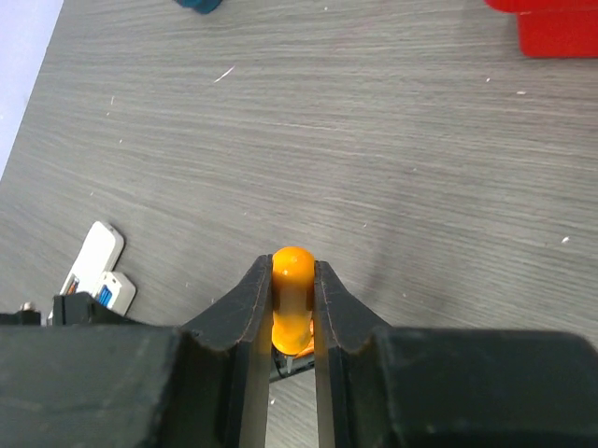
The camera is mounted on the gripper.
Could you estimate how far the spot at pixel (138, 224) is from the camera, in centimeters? About 37.6 cm.
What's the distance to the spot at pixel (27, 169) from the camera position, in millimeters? About 534 mm.
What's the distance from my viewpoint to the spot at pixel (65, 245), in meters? About 0.441 m.
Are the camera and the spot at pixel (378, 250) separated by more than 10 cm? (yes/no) Yes.
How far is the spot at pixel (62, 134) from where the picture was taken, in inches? About 19.7 in.
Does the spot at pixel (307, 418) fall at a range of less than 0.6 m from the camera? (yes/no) Yes.
